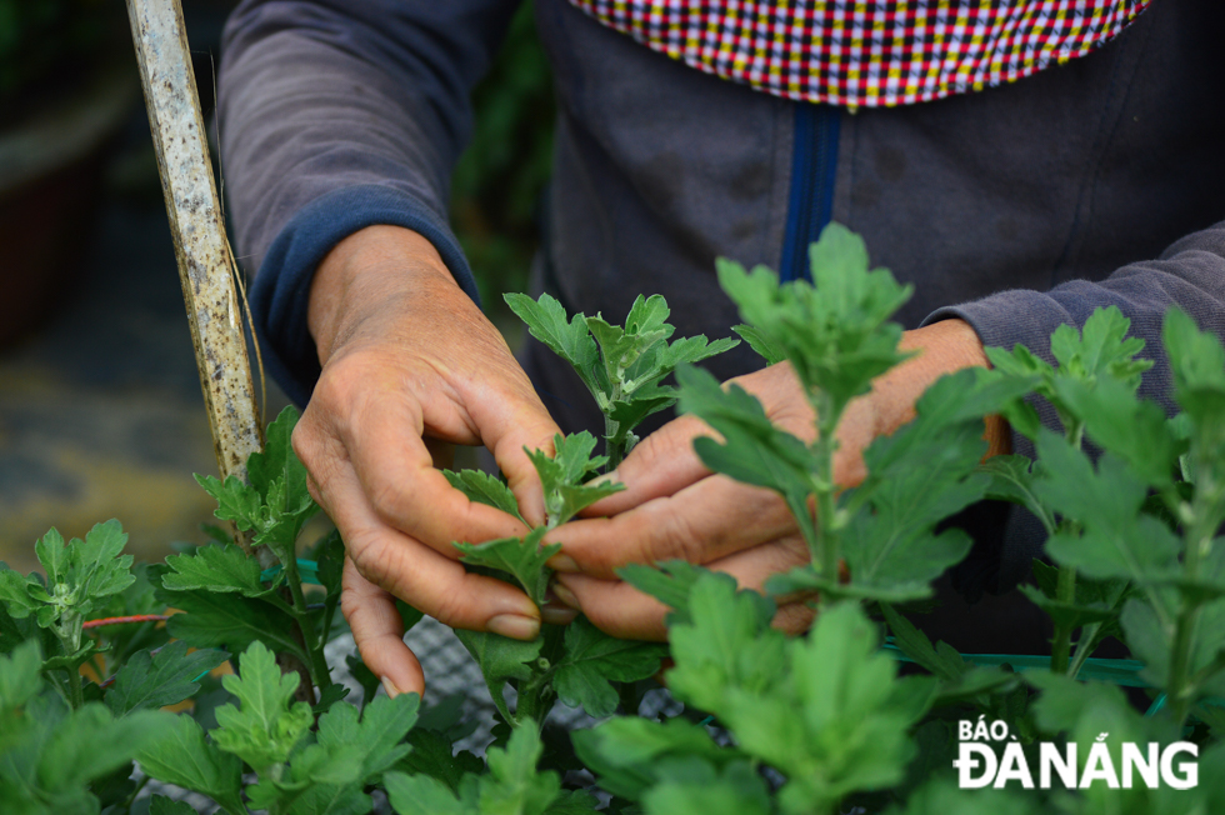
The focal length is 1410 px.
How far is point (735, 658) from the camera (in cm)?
32.2
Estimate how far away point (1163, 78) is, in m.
0.610
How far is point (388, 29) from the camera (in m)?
0.712
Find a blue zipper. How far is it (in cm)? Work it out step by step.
Location: (809, 185)
Edge pixels: (795, 279), (821, 105)
Size in the image = √((821 - 795)² + (279 - 105)²) = 176 px
Physical size ≈ 8.0 cm
Depth = focal length × physical size / size in the image = 1410 × 8.0 / 176 = 64.1 cm
